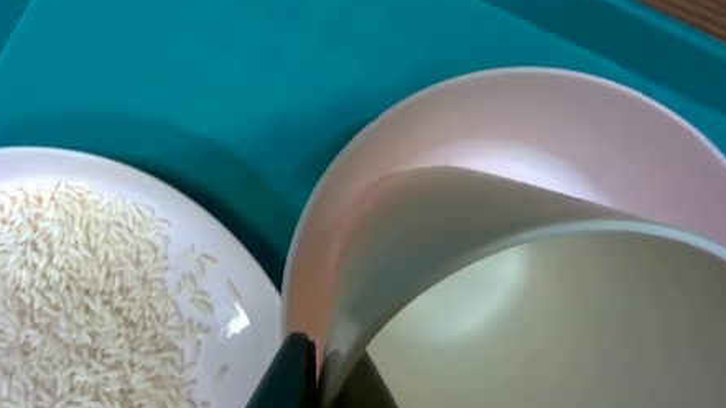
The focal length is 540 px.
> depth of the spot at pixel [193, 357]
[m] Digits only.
0.161
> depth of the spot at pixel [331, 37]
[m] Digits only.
0.183
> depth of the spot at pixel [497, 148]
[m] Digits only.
0.177
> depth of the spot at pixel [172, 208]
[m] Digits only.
0.153
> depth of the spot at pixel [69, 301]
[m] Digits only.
0.162
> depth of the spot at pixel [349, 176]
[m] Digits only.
0.171
